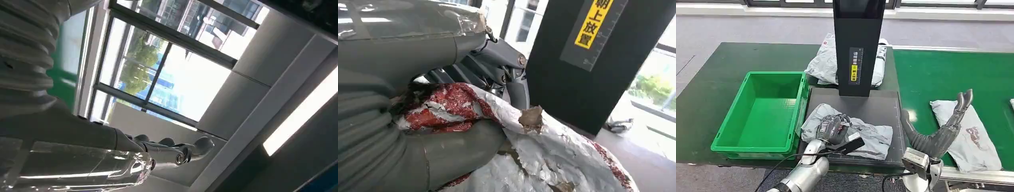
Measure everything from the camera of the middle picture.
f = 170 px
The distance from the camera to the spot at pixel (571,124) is 35.0 centimetres.
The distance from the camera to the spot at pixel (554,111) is 35.6 centimetres.
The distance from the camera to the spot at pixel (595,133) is 33.8 centimetres.
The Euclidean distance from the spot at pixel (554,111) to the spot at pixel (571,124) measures 4.2 centimetres.
